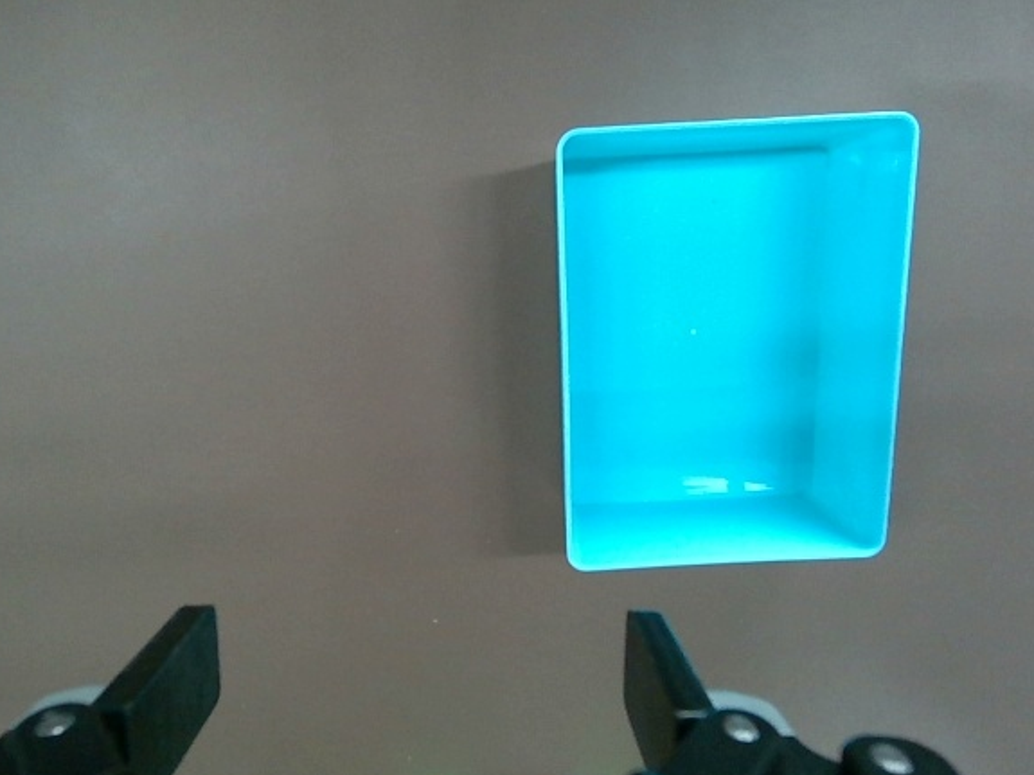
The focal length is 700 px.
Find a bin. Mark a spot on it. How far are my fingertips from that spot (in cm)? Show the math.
Where the fingertips would meet: pixel (428, 626), depth ≈ 16.4 cm
Bin: pixel (873, 337), depth ≈ 52.3 cm
Forward = object depth - fingertip depth = 52.3 - 16.4 = 35.9 cm
Right of the fingertips ≈ 31.3 cm
Down from the fingertips ≈ -8.7 cm
Total distance = √(forward² + right² + down²) = √(35.9² + 31.3² + (-8.7)²) = 48.4 cm
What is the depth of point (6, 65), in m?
0.555
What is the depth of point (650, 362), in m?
0.599
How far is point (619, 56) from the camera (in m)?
0.549
